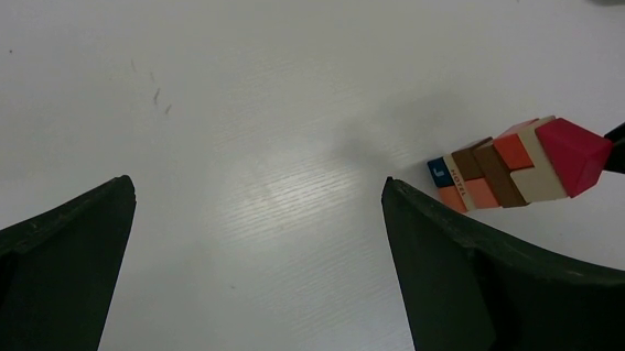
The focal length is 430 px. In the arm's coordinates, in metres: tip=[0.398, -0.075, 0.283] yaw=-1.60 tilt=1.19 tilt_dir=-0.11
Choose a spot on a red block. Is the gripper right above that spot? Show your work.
Red block: pixel (577, 151)
Where the gripper would land: (212, 243)
Offset right in the picture ≈ 0.250 m
Offset up in the picture ≈ 0.053 m
Picture right, in the arm's axes = (cos(yaw), sin(yaw)) = (cos(-1.60), sin(-1.60)) = (-0.029, -1.000)
Picture up, in the arm's axes = (-sin(yaw), cos(yaw)) = (1.000, -0.029)
Move = offset right × picture right + offset up × picture up = 0.250 × (-0.029, -1.000) + 0.053 × (1.000, -0.029) = (0.046, -0.252) m
Goal = tip + move = (0.398, -0.075) + (0.046, -0.252) = (0.444, -0.327) m
Distance to move = √(0.046² + (-0.252)²) = 0.256 m
Lined up (within 0.02 m)? 0.256 ≥ 0.02, so no
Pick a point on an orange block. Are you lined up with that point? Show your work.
Orange block: pixel (478, 189)
Where the gripper would land: (212, 243)
Offset right in the picture ≈ 0.248 m
Offset up in the picture ≈ 0.046 m
Picture right, in the arm's axes = (cos(yaw), sin(yaw)) = (cos(-1.60), sin(-1.60)) = (-0.029, -1.000)
Picture up, in the arm's axes = (-sin(yaw), cos(yaw)) = (1.000, -0.029)
Move = offset right × picture right + offset up × picture up = 0.248 × (-0.029, -1.000) + 0.046 × (1.000, -0.029) = (0.039, -0.249) m
Goal = tip + move = (0.398, -0.075) + (0.039, -0.249) = (0.437, -0.324) m
Distance to move = √(0.039² + (-0.249)²) = 0.252 m
Lined up (within 0.02 m)? 0.252 ≥ 0.02, so no
